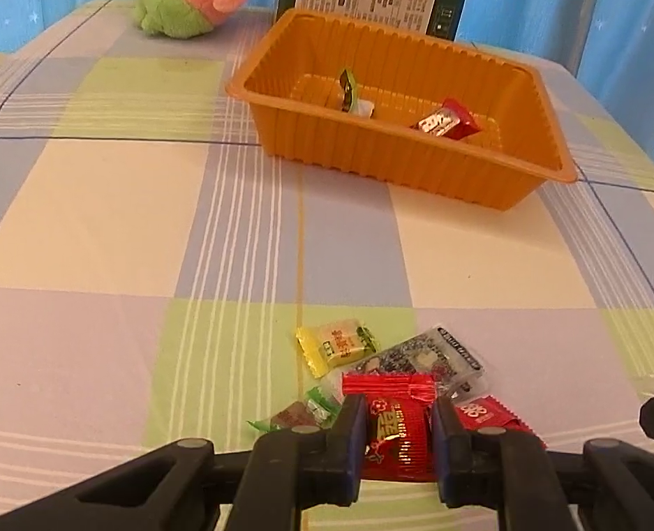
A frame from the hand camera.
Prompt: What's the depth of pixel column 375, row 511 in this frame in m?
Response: Close to 0.224 metres.

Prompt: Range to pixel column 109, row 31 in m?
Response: It's 0.589 metres away.

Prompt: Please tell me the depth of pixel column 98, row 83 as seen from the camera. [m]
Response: Its depth is about 0.481 metres.

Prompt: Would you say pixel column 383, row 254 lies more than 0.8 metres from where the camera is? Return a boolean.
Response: False

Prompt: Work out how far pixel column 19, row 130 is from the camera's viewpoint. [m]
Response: 0.406 metres from the camera.

